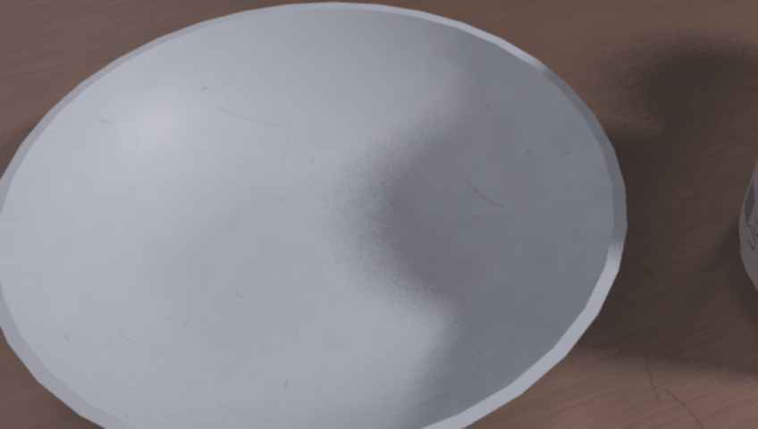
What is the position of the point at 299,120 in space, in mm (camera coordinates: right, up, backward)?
(-24, 29, -291)

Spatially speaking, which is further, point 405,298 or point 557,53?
point 557,53

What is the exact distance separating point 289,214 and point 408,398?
0.073 m

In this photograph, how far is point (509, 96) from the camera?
0.272 m

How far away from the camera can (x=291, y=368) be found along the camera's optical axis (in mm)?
238

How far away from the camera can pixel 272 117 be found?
0.954 feet

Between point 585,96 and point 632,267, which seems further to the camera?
point 585,96

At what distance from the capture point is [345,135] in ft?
0.952

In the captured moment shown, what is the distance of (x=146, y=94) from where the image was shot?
27.8cm

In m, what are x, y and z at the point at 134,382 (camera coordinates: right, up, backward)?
(-0.057, -0.039, -0.224)

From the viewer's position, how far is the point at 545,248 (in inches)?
9.68

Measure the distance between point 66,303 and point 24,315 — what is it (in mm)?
18

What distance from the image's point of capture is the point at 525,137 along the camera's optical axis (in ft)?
0.875

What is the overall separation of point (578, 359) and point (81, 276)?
0.418ft

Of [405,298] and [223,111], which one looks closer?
[405,298]

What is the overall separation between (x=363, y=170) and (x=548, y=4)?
0.109 meters

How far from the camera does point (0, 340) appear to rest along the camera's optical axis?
25.2 cm
